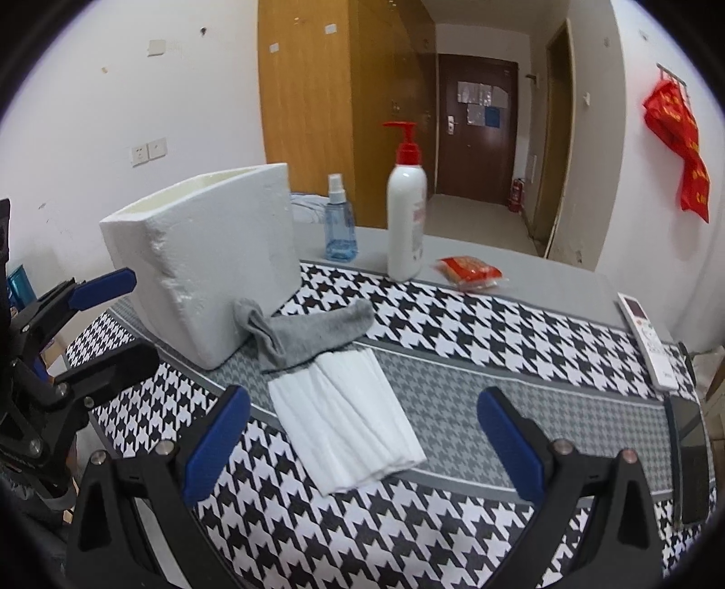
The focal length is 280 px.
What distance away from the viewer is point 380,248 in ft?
1.441

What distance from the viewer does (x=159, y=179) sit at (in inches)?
34.18

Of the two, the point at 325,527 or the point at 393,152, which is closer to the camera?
the point at 325,527

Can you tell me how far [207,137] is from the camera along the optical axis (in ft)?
3.316

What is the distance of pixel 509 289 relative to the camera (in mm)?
337

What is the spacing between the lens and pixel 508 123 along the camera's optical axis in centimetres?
254.4

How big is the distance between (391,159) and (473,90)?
2.185m

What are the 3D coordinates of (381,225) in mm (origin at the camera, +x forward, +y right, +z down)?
(1865, 131, -572)

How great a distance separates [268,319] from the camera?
0.297 meters

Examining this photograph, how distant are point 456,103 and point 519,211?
64.01 inches

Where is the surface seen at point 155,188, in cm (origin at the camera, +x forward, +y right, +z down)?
(86.5, -89.6, -51.7)

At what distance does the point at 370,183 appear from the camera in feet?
5.002

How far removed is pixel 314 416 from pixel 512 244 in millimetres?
2550

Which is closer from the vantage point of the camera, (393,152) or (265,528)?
(265,528)

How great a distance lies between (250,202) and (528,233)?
2.949 metres

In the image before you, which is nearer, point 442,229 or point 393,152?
point 393,152

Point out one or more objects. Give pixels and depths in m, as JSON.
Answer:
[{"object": "grey sock", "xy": [313, 335], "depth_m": 0.257}, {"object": "white cloth", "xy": [345, 426], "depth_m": 0.187}, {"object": "foam box", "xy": [204, 258], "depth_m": 0.202}]

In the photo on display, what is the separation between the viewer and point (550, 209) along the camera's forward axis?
6.754 feet
